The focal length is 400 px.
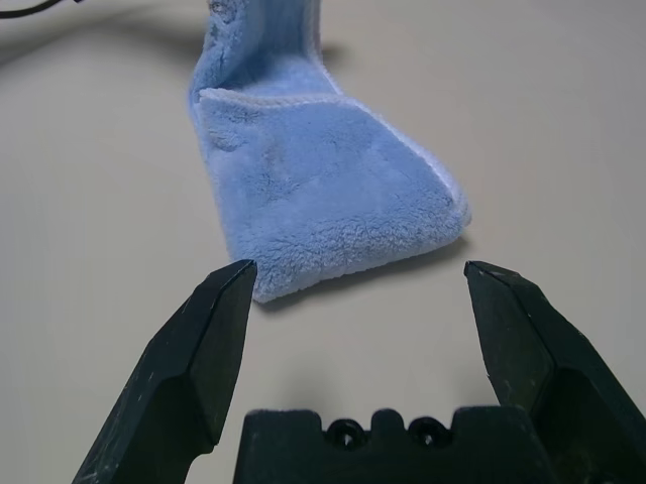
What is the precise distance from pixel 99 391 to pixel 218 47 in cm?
24.9

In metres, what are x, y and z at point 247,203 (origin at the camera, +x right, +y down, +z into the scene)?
(-0.037, -0.021, 0.214)

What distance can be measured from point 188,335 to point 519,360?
73mm

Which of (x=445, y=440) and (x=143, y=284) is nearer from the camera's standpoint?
(x=445, y=440)

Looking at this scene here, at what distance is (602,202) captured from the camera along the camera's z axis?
267 mm

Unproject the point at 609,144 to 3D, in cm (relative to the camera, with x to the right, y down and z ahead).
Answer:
(23.3, -7.8, 31.3)

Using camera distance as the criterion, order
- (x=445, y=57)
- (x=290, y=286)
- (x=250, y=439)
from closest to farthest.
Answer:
(x=250, y=439), (x=290, y=286), (x=445, y=57)

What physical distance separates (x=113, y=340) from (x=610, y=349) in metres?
0.239

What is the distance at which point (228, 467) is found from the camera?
150mm

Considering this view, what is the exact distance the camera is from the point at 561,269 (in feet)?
0.741

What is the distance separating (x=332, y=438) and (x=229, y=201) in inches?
6.74

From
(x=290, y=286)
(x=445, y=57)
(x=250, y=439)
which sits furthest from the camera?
(x=445, y=57)

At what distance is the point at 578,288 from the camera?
218mm

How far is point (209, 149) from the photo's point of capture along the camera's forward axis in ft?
0.821

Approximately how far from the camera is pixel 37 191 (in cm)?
23.1

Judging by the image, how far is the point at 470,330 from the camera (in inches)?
7.73

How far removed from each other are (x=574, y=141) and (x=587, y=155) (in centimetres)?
1.8

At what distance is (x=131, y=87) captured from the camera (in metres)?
0.314

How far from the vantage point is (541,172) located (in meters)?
0.282

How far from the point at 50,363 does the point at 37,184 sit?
0.121m

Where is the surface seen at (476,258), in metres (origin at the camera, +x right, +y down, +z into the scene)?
(0.091, 0.009, 0.225)

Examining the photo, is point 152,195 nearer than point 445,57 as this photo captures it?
Yes

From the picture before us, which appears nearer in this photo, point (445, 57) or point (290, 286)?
point (290, 286)
